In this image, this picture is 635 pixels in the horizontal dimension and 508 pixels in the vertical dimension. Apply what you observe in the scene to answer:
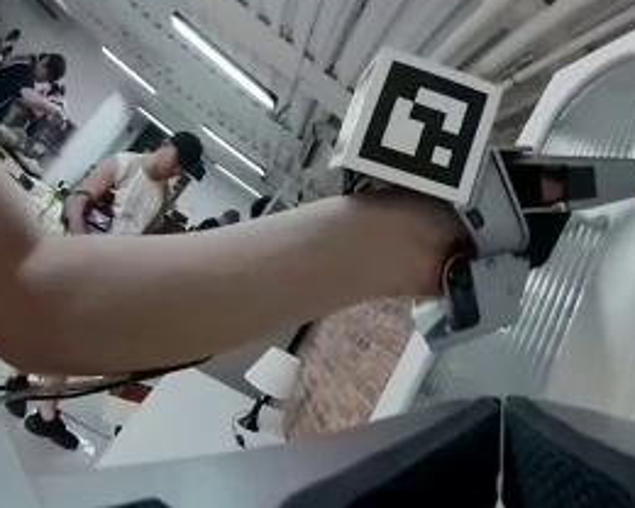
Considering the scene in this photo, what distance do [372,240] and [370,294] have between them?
0.032 meters

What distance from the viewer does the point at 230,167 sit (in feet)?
20.388

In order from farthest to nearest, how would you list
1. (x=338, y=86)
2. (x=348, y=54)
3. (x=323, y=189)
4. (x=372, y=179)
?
(x=323, y=189) > (x=338, y=86) > (x=348, y=54) > (x=372, y=179)

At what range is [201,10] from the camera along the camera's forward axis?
3.072 meters

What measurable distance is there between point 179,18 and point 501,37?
3.111 metres

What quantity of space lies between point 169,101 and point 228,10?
3.464m

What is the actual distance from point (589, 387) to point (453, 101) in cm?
18.7

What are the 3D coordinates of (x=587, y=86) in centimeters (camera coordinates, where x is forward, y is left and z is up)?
(37.8, -34.9, 23.6)

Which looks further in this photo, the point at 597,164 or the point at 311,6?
the point at 311,6

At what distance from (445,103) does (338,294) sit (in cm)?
11.4

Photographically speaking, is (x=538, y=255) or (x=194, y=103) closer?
(x=538, y=255)

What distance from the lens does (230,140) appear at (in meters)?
6.109

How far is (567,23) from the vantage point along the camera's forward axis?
85.9 cm

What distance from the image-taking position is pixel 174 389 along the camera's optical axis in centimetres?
167.5

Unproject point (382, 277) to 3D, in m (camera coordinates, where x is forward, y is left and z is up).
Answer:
(0.203, -0.034, -0.013)

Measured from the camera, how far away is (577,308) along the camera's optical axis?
216 millimetres

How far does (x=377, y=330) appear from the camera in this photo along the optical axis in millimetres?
1455

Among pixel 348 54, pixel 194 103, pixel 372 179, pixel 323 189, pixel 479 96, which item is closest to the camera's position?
pixel 479 96

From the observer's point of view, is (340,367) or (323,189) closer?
(340,367)

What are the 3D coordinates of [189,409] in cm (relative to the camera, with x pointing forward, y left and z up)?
(156.1, 53.9, -60.4)

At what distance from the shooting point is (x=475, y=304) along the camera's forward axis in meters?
0.199

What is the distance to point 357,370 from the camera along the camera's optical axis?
1427mm

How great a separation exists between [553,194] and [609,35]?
115.7cm
